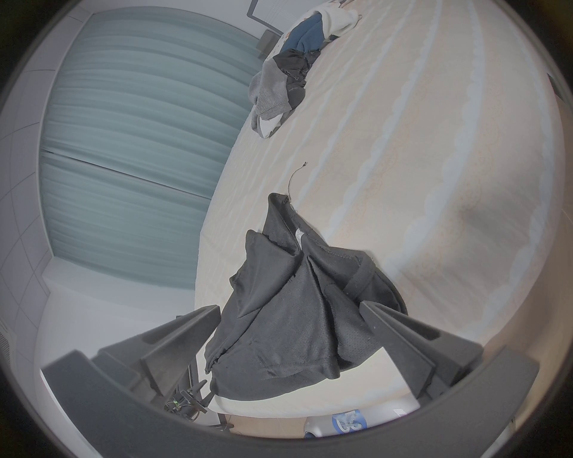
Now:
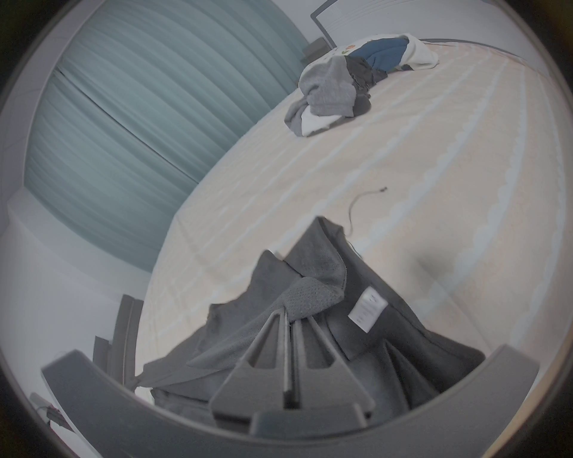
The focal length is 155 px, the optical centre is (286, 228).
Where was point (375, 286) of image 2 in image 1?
[300, 227]
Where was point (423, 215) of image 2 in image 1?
[325, 172]
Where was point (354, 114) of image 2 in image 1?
[292, 106]
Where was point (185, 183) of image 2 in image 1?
[200, 203]
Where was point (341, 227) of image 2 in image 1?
[287, 196]
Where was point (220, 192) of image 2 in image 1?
[226, 201]
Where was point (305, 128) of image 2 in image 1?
[264, 132]
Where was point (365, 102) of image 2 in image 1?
[298, 92]
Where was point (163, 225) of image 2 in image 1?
[194, 246]
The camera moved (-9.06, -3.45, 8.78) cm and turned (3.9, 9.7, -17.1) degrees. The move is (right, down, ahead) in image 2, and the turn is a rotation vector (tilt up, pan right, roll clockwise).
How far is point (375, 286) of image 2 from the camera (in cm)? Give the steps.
Same point in image 1: (300, 227)
Lens distortion: too large to triangulate
Depth ≈ 11.1 cm
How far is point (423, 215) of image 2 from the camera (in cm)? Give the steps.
Same point in image 1: (325, 172)
Lens distortion: too large to triangulate
Depth ≈ 11.4 cm
